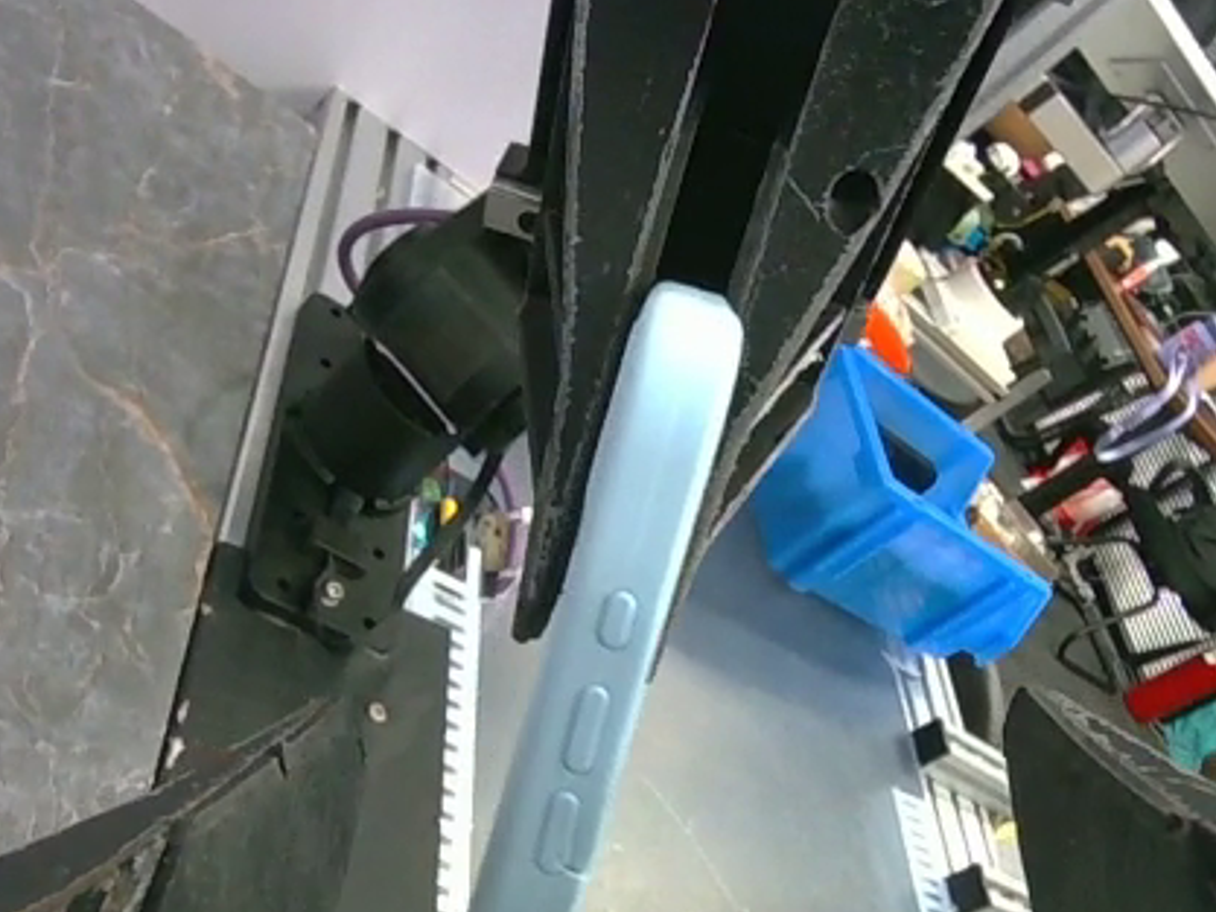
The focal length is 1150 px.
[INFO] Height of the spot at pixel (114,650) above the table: 0.0 cm
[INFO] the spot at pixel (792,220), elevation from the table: 31.1 cm
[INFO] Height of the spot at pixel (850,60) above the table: 33.1 cm
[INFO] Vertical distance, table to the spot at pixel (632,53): 31.0 cm
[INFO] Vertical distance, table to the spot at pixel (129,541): 0.0 cm
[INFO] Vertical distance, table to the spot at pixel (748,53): 31.8 cm
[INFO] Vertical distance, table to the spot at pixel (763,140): 31.1 cm
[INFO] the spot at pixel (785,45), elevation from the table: 32.3 cm
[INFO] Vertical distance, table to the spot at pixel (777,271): 30.5 cm
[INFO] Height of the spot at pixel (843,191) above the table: 31.8 cm
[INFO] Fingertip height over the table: 27.4 cm
